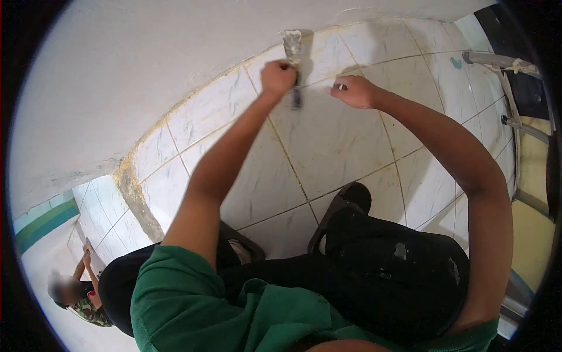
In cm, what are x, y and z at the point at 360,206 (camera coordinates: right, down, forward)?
(21.8, 8.6, 48.4)

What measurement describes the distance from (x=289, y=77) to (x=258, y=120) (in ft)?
0.368

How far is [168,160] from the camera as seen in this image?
486mm

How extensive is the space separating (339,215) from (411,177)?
0.285m

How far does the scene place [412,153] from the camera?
1.545ft

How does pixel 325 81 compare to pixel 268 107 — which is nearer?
pixel 268 107

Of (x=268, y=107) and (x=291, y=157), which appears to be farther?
(x=291, y=157)

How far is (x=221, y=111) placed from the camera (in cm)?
45.6

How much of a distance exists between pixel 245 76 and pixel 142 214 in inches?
25.27

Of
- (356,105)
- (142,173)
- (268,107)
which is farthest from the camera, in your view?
(142,173)

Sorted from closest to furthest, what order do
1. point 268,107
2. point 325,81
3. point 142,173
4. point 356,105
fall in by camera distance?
point 356,105 < point 268,107 < point 325,81 < point 142,173

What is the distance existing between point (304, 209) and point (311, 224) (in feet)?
0.173

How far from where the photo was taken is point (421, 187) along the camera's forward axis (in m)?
0.493

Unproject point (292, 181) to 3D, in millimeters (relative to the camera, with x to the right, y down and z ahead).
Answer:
(21, 11, 498)

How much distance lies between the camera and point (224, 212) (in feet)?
1.724

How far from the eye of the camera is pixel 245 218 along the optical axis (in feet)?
1.739

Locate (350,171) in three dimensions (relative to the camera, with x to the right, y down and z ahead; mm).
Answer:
(184, -16, 487)

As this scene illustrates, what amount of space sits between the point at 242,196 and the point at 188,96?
343 mm

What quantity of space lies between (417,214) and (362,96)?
0.499 meters

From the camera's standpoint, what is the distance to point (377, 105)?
0.894 ft

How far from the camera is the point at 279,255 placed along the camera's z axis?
543 mm

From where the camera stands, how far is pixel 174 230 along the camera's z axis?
21.5 centimetres

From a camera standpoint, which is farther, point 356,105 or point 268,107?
point 268,107
